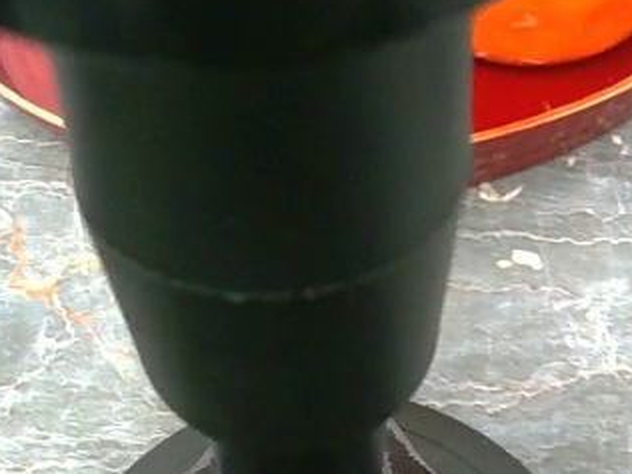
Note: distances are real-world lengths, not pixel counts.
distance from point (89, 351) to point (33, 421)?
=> 2.3 centimeters
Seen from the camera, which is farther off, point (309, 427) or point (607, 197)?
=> Point (607, 197)
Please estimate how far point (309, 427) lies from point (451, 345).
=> 13.1 centimeters
